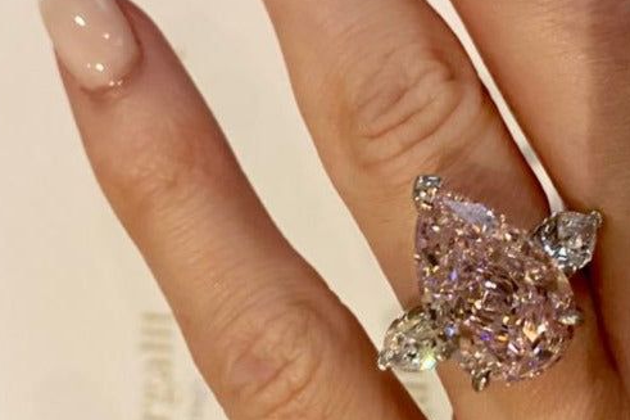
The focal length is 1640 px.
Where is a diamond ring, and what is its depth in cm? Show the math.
Position in the image: (489, 289)
Endpoints: (384, 369), (597, 212)
Span in pixels = sqrt((597 - 384)**2 + (369 - 212)**2) = 265 px
Physical span ~ 2.4 cm
Distance = focal length * physical span / span in pixels = 1640 * 2.4 / 265 = 14.9 cm
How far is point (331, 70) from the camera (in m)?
0.17
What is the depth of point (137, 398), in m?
0.21
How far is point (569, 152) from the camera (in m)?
0.15
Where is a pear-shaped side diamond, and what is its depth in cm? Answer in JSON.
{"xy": [570, 238], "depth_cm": 15.0}
